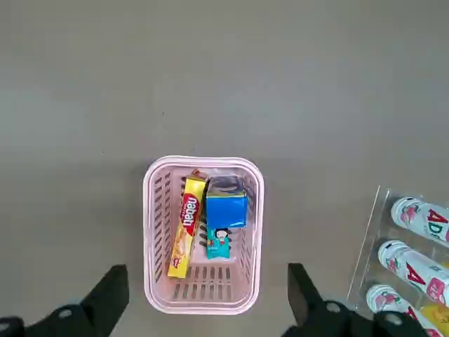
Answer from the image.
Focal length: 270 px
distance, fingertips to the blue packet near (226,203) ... 11 in
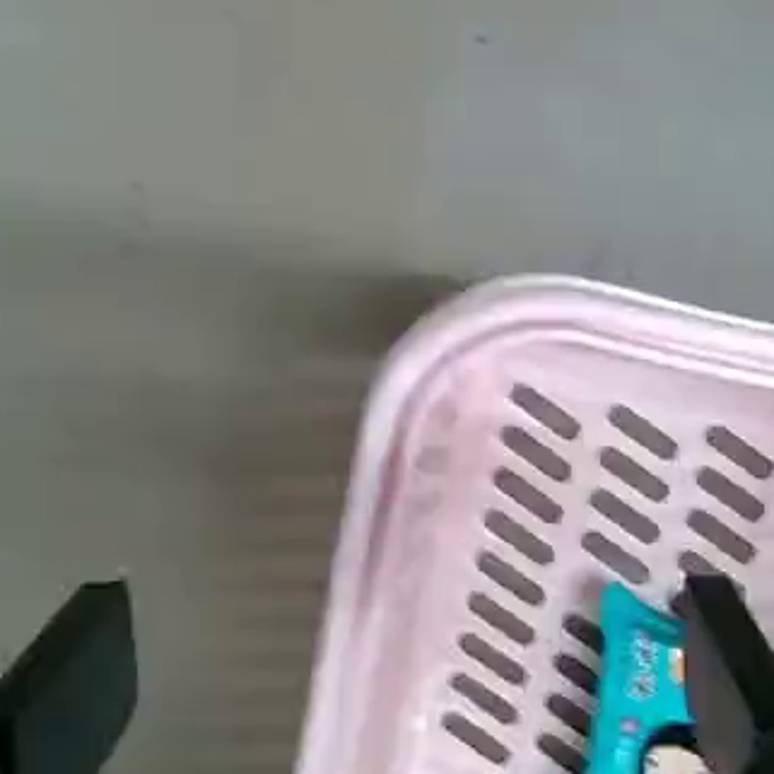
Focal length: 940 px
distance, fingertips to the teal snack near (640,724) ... 10 in
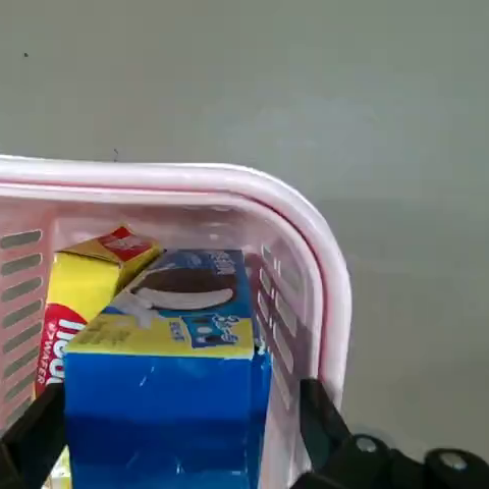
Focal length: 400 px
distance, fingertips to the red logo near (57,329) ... 4 in
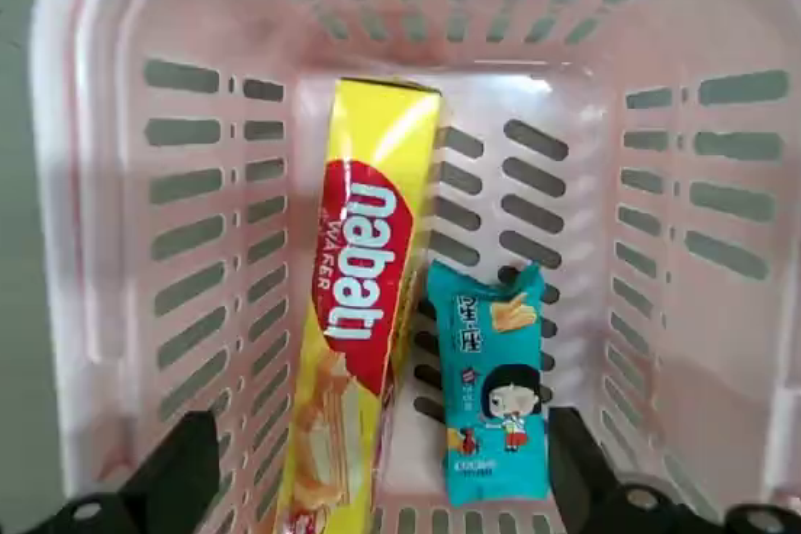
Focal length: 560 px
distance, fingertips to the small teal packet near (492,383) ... 4 in
